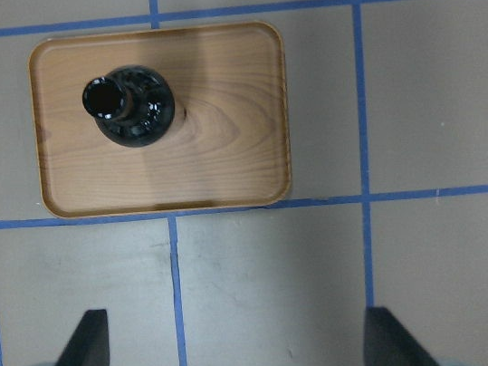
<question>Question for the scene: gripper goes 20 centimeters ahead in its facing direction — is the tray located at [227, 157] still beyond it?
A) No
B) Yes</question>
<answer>B)</answer>
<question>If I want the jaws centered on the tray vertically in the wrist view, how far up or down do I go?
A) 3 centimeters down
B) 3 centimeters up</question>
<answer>B)</answer>
